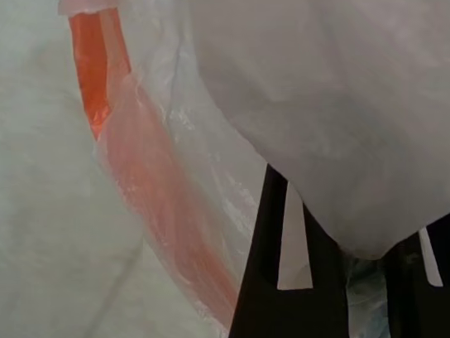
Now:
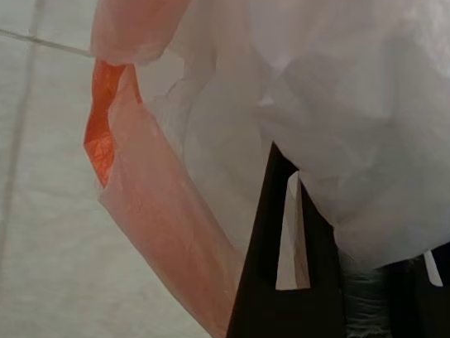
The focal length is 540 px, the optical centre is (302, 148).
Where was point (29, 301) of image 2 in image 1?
[164, 274]
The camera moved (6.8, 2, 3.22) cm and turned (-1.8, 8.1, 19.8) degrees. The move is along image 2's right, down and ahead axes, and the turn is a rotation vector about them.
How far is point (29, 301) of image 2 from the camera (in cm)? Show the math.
In image 1: (164, 274)
Lens distortion: small
With the camera's turn undone = (164, 274) rotated by (1.8, -8.1, -19.8) degrees = (133, 315)
Shift in x = 133 - 29 = 104 px
Pixels from centre = 133 - 302 = -169 px
Depth = (focal length * move right - pixels from centre * move ahead) / shift = (540 * 6.8 - (-169) * 3.22) / 104 = (3672 - (-544.18)) / 104 = 4216.18 / 104 = 40.5 cm
